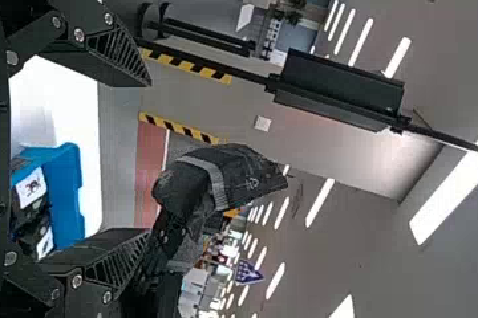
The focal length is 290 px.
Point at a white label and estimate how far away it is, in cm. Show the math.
Position in the image: (31, 187)
Edges: (19, 195), (44, 178)
Apparent span = sqrt((44 - 19)**2 + (195 - 178)**2) = 30 px
Physical span ~ 4.9 cm
Distance = focal length * physical span / apparent span = 290 * 4.9 / 30 = 47.4 cm
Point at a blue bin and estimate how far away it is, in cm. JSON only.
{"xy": [57, 160], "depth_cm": 49.1}
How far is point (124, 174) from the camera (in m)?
2.689
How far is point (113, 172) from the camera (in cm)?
247.3
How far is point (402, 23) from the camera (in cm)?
432.3
